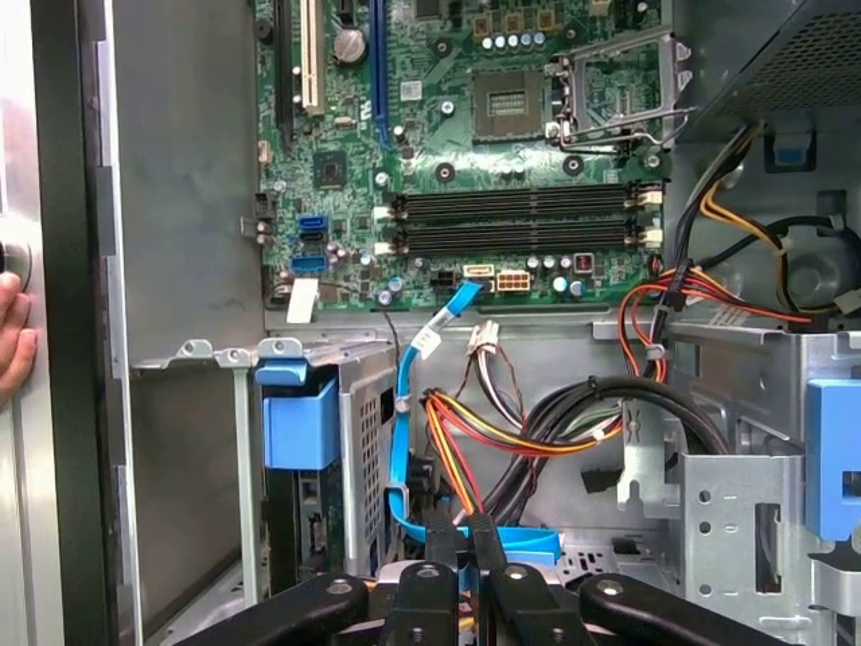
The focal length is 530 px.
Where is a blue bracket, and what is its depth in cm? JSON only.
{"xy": [832, 491], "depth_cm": 15.3}
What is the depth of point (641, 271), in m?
0.305
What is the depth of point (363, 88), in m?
0.327
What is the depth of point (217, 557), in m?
0.279
